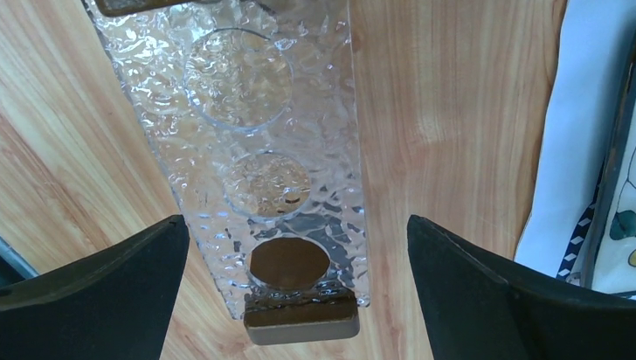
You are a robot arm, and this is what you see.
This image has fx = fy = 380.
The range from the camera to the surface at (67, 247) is 25.8 cm.
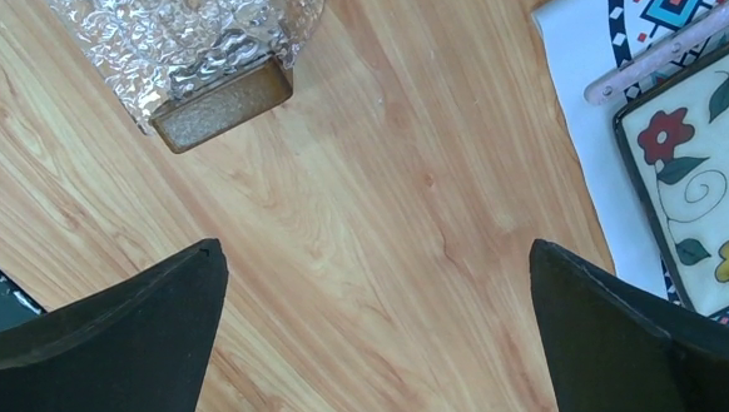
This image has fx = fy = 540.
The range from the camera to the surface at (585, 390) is 10.8 cm.
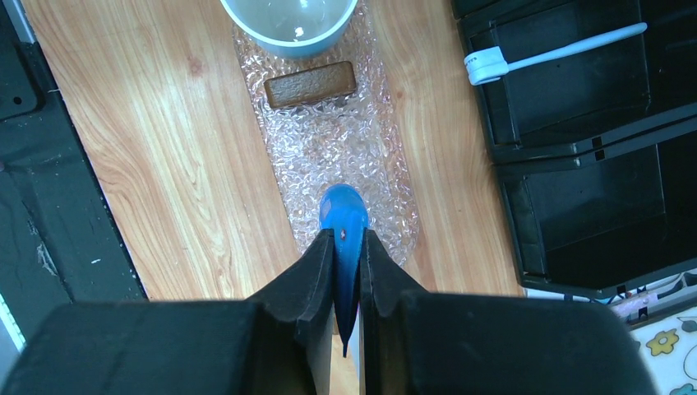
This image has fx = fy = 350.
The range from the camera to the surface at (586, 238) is 35.0 cm.
